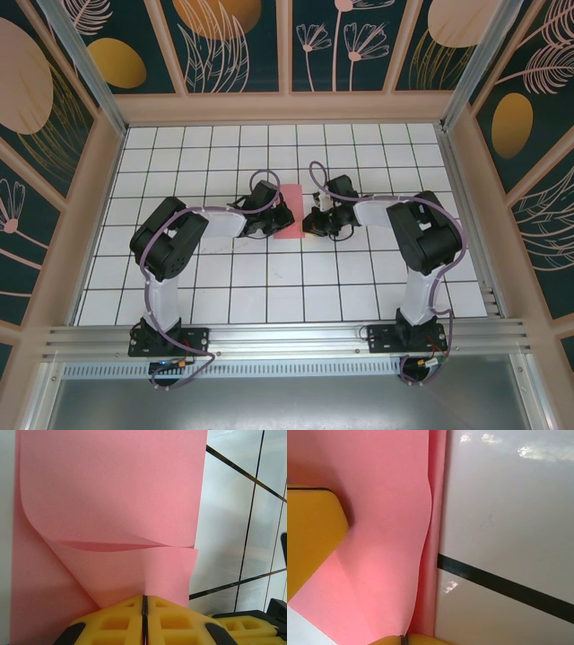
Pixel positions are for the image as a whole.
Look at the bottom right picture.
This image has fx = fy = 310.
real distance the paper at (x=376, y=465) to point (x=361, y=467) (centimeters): 0.7
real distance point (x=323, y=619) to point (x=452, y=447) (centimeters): 9.4
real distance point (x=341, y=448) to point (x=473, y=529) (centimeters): 5.0
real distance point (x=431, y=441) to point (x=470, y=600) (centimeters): 3.9
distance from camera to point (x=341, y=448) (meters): 0.092
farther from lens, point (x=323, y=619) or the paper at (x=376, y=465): point (x=323, y=619)
